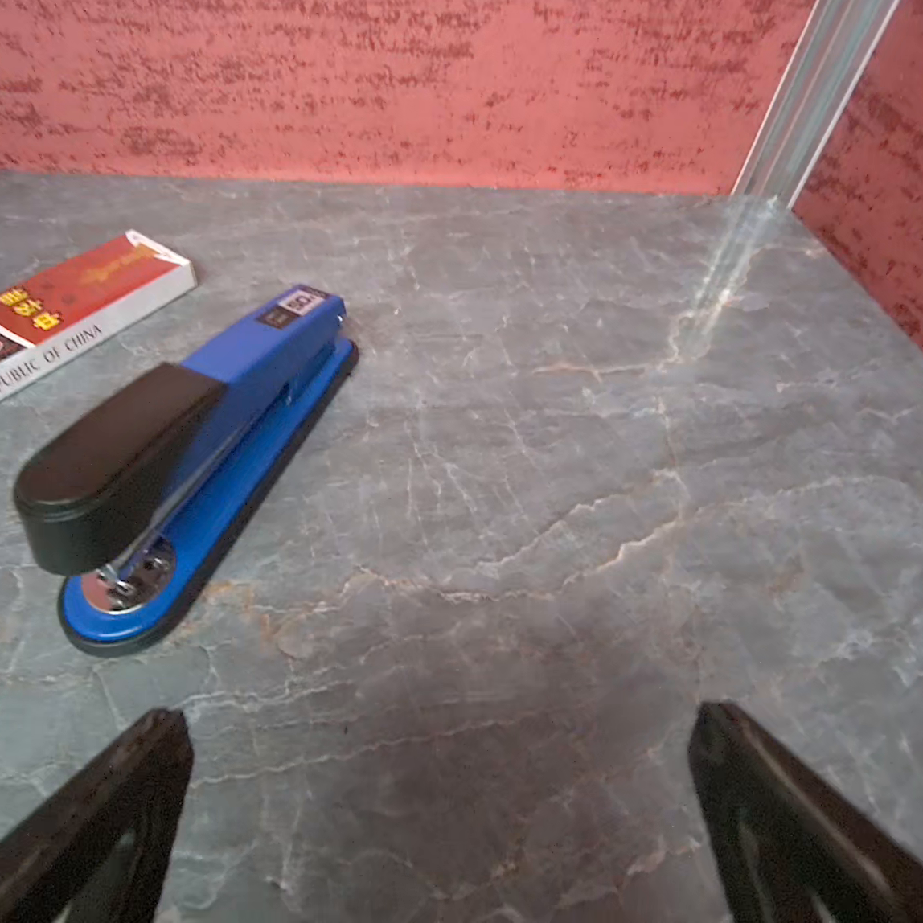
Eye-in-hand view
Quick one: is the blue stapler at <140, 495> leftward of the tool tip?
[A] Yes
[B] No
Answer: A
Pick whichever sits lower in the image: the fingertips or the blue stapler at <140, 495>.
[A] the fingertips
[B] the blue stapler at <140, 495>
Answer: A
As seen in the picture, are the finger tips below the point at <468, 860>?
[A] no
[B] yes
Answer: A
